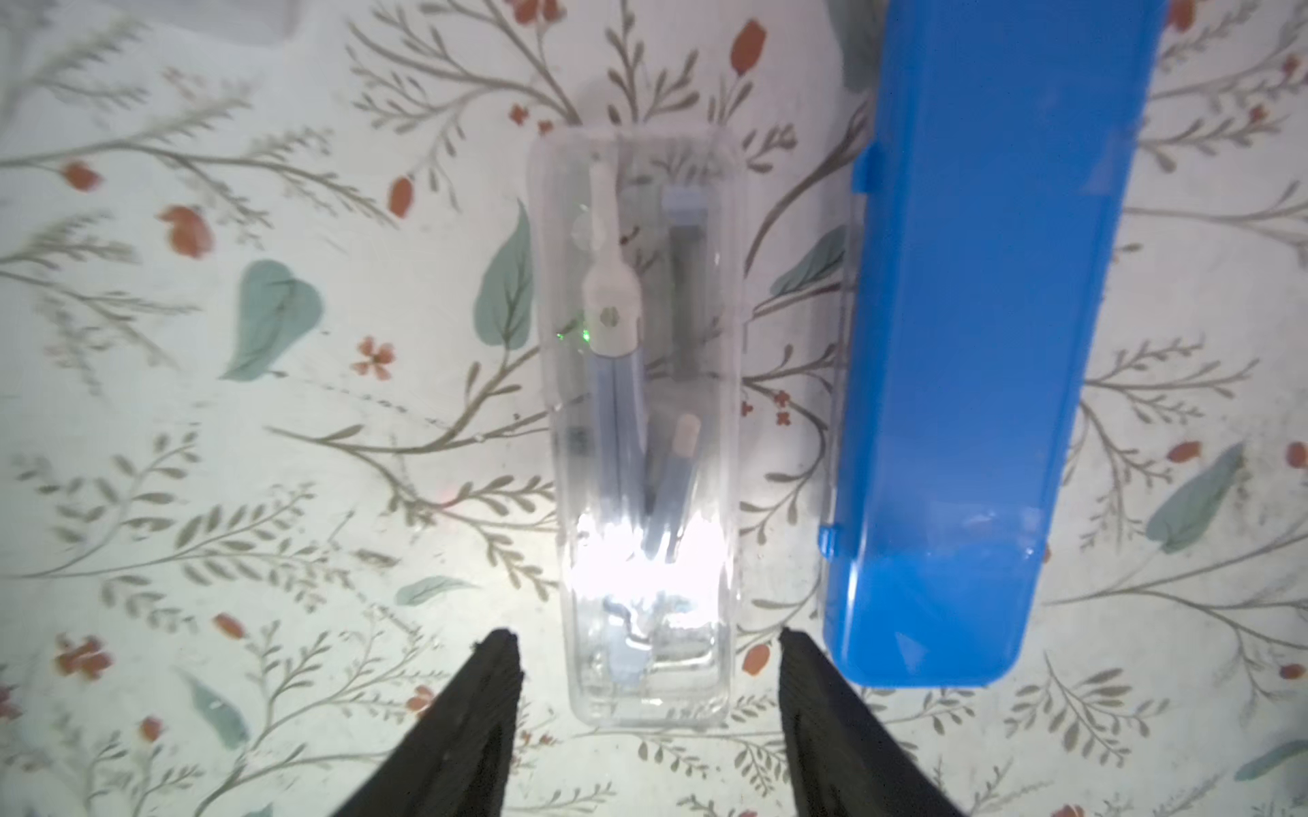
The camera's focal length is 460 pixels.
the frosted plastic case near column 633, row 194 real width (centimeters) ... 5.0
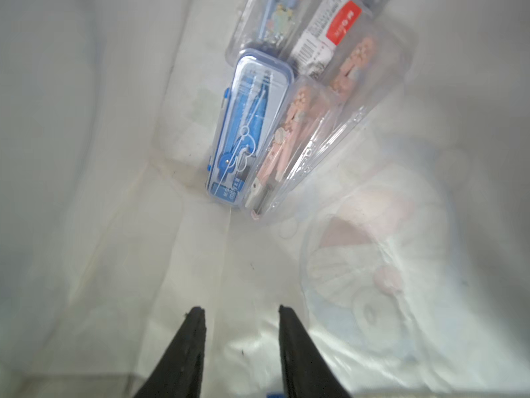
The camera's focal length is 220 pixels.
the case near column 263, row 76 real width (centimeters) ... 4.5
